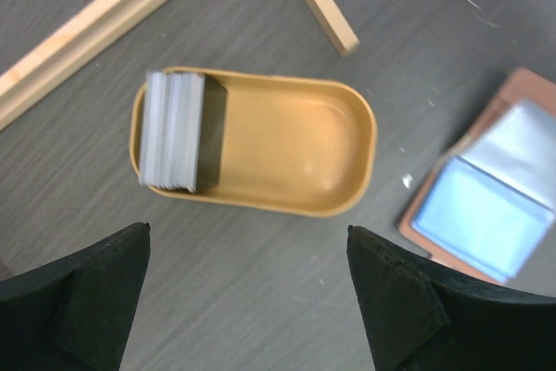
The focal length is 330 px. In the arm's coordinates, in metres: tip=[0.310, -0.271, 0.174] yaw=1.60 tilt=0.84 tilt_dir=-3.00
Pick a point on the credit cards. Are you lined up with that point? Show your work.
Credit cards: pixel (171, 131)
Going straight down, the gripper lands at: (268, 203)
Offset right in the picture ≈ -0.070 m
Offset up in the picture ≈ 0.056 m
Picture right, in the arm's axes = (cos(yaw), sin(yaw)) = (cos(1.60), sin(1.60)) = (-0.029, 1.000)
Picture up, in the arm's axes = (-sin(yaw), cos(yaw)) = (-1.000, -0.029)
Move = offset right × picture right + offset up × picture up = -0.070 × (-0.029, 1.000) + 0.056 × (-1.000, -0.029) = (-0.054, -0.072) m
New position = tip + move = (0.310, -0.271) + (-0.054, -0.072) = (0.256, -0.343) m
Distance to move = √((-0.054)² + (-0.072)²) = 0.090 m
Lined up (within 0.02 m)? 0.090 ≥ 0.02, so no
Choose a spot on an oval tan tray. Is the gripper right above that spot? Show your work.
Oval tan tray: pixel (362, 123)
Going straight down, the gripper lands at: (268, 203)
Offset right in the picture ≈ 0.075 m
Offset up in the picture ≈ 0.065 m
Picture right, in the arm's axes = (cos(yaw), sin(yaw)) = (cos(1.60), sin(1.60)) = (-0.029, 1.000)
Picture up, in the arm's axes = (-sin(yaw), cos(yaw)) = (-1.000, -0.029)
Move = offset right × picture right + offset up × picture up = 0.075 × (-0.029, 1.000) + 0.065 × (-1.000, -0.029) = (-0.067, 0.073) m
New position = tip + move = (0.310, -0.271) + (-0.067, 0.073) = (0.243, -0.198) m
Distance to move = √((-0.067)² + 0.073²) = 0.099 m
Lined up (within 0.02 m)? 0.099 ≥ 0.02, so no
